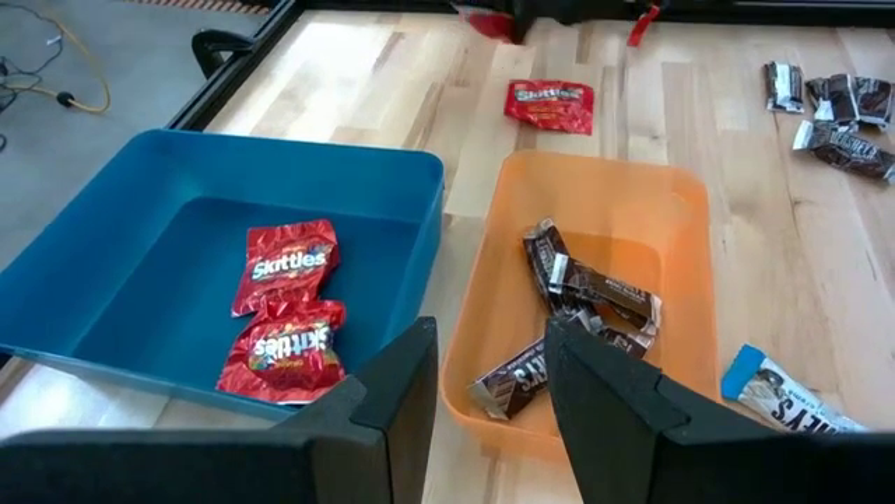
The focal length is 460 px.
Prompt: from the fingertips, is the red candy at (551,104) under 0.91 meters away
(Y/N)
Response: Y

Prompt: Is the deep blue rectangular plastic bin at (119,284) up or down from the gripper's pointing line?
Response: Down

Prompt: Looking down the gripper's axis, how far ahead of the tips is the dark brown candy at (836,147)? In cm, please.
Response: ~27.1 centimeters

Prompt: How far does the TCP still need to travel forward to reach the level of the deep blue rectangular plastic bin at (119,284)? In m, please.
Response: ~0.219 meters

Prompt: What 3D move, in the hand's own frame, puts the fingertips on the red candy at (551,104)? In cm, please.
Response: 8.4 centimeters right, 4.4 centimeters up, 35.8 centimeters forward

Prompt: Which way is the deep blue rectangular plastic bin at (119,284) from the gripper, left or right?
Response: Left

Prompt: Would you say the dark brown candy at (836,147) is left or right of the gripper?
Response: Right

